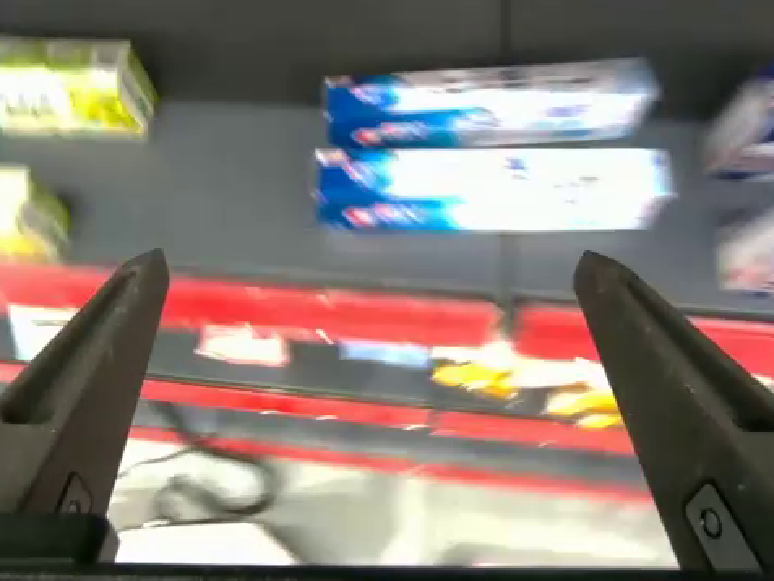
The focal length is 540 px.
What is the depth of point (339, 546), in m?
1.110
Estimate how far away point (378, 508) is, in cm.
111.8
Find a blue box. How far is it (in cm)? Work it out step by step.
Position in the image: (435, 190)
Edge pixels: (494, 150), (494, 231)
Apparent size = 231 - 150 = 81 px
Real size: about 5.0 cm
Distance = focal length * real size / apparent size = 540 * 5.0 / 81 = 33.3 cm
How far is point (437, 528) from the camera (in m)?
1.095
